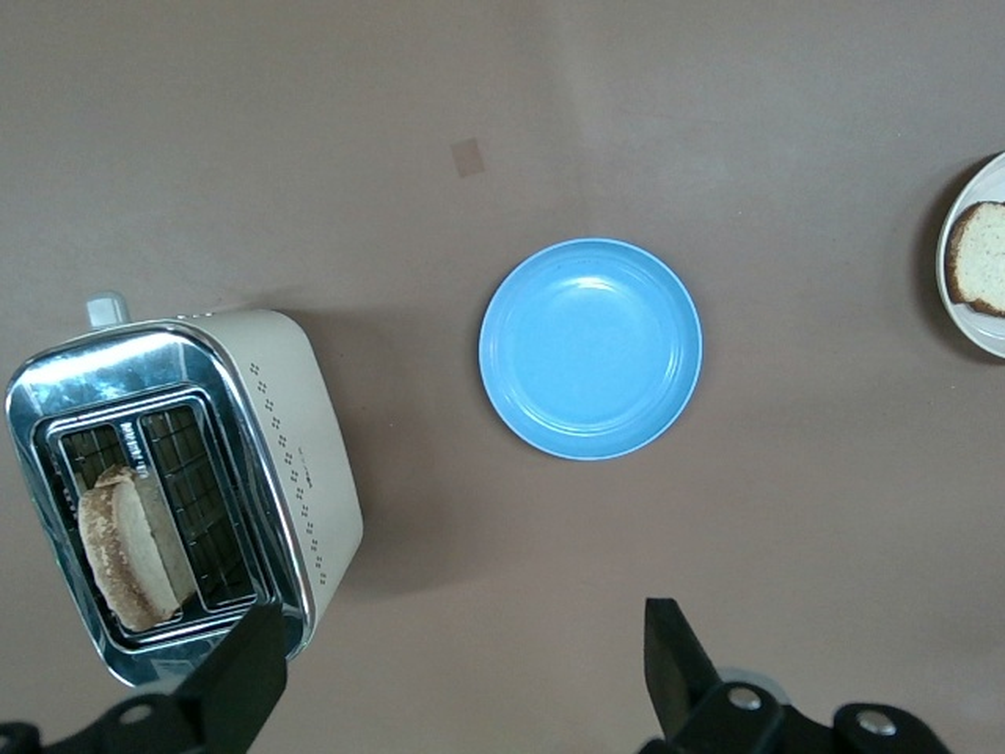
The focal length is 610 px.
> Calculate the distance from the blue plate located at (591, 329) to the slice located at (975, 255). Give it in m. Return JSON.
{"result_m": 0.355}
> Tell me if the blue plate is wider than 0.1 m. Return JSON.
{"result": true}
> As seen in the photo, which lies farther from the camera: the toaster or the slice located at (975, 255)? Return JSON.
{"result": "slice"}
